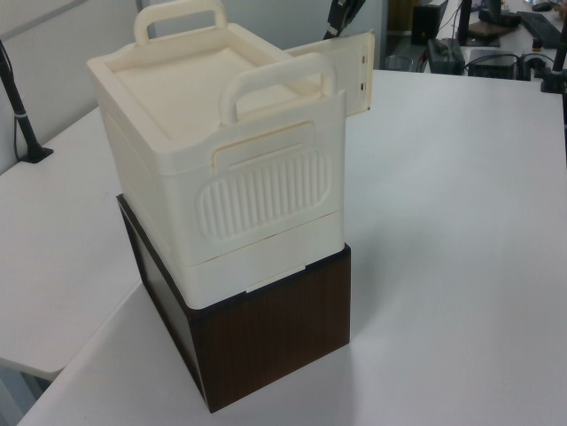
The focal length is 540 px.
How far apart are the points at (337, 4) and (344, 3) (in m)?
0.010
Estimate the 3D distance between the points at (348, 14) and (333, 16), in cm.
3.3
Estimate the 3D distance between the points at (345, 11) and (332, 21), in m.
0.045
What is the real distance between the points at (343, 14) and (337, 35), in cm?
7.2
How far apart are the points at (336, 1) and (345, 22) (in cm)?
6.3
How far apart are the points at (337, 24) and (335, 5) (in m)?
0.041
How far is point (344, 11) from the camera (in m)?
0.886
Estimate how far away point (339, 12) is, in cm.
89.7
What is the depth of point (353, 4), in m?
0.916
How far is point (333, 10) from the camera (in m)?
0.899
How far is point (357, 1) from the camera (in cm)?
91.1
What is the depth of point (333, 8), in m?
0.896
